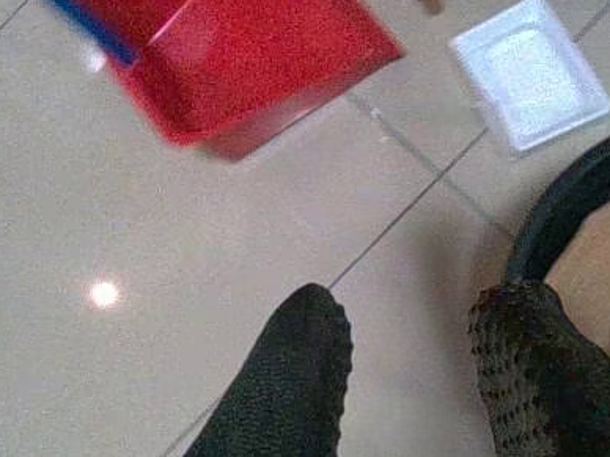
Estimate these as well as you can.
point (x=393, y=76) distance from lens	71.0 cm
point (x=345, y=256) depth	65.7 cm
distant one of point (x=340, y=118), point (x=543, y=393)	point (x=340, y=118)
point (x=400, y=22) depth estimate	71.5 cm
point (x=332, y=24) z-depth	73.0 cm
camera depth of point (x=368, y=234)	65.0 cm
